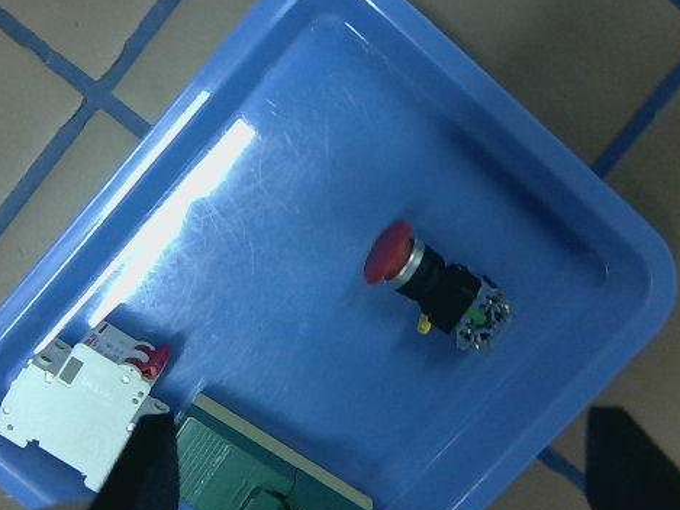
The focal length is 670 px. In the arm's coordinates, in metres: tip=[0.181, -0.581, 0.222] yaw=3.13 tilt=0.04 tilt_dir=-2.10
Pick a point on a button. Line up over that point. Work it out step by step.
Button: at (435, 284)
Where the gripper would land: (343, 254)
Gap right in the picture ≈ 0.046 m
Gap up in the picture ≈ -0.011 m
Picture right, in the arm's axes = (cos(yaw), sin(yaw)) = (cos(3.13), sin(3.13)) = (-1.000, 0.012)
Picture up, in the arm's axes = (-sin(yaw), cos(yaw)) = (-0.012, -1.000)
Move = gap right × picture right + gap up × picture up = 0.046 × (-1.000, 0.012) + (-0.011) × (-0.012, -1.000) = (-0.046, 0.012) m
Target = tip + move = (0.181, -0.581) + (-0.046, 0.012) = (0.135, -0.569) m
Length of the move = √((-0.046)² + 0.012²) = 0.048 m
Lined up before the move (within 0.02 m)? 0.048 ≥ 0.02, so no
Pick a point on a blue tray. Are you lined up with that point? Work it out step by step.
Blue tray: at (290, 21)
Where the gripper would land: (343, 254)
Gap right in the picture ≈ -0.024 m
Gap up in the picture ≈ 0.126 m
Picture right, in the arm's axes = (cos(yaw), sin(yaw)) = (cos(3.13), sin(3.13)) = (-1.000, 0.012)
Picture up, in the arm's axes = (-sin(yaw), cos(yaw)) = (-0.012, -1.000)
Move = gap right × picture right + gap up × picture up = -0.024 × (-1.000, 0.012) + 0.126 × (-0.012, -1.000) = (0.022, -0.126) m
Target = tip + move = (0.181, -0.581) + (0.022, -0.126) = (0.203, -0.707) m
Length of the move = √(0.022² + (-0.126)²) = 0.128 m
Lined up (within 0.02 m)? 0.128 ≥ 0.02, so no
